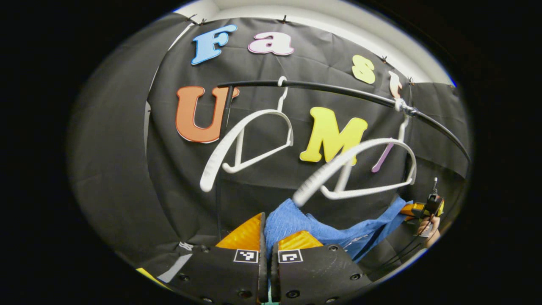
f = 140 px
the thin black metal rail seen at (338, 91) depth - 0.188 m
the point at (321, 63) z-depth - 0.469 m
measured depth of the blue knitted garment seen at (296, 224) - 0.104 m
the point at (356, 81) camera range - 0.495 m
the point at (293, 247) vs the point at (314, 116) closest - the point at (293, 247)
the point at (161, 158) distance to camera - 0.513 m
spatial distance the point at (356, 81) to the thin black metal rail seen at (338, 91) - 0.539 m
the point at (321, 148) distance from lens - 0.578 m
